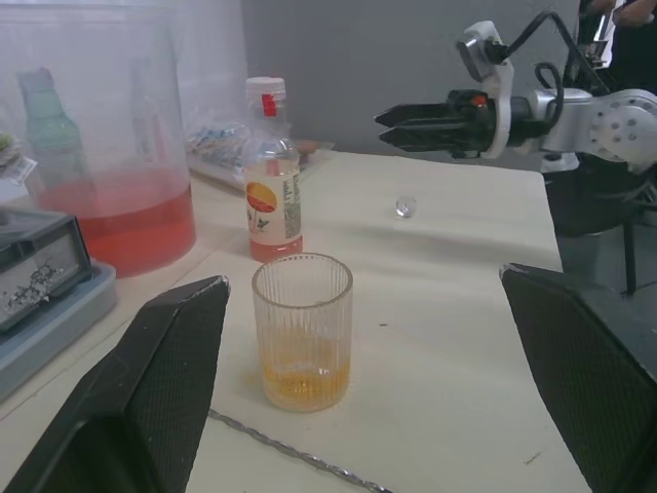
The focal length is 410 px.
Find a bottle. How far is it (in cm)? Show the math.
Position in the image: (270, 153)
Edges: (245, 170), (299, 168)
Size in the image = sqrt((299 - 245)^2 + (170 - 168)^2) = 54 px
Physical size: about 5.7 cm
Distance from the camera = focal length * physical size / size in the image = 410 * 5.7 / 54 = 43.3 cm
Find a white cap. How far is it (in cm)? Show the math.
Position in the image: (259, 86)
Edges: (246, 88), (284, 88)
Size in the image = 284 - 246 = 38 px
Physical size: about 3.8 cm
Distance from the camera = focal length * physical size / size in the image = 410 * 3.8 / 38 = 41.0 cm
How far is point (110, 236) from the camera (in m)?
0.412
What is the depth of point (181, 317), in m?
0.073
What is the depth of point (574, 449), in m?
0.073
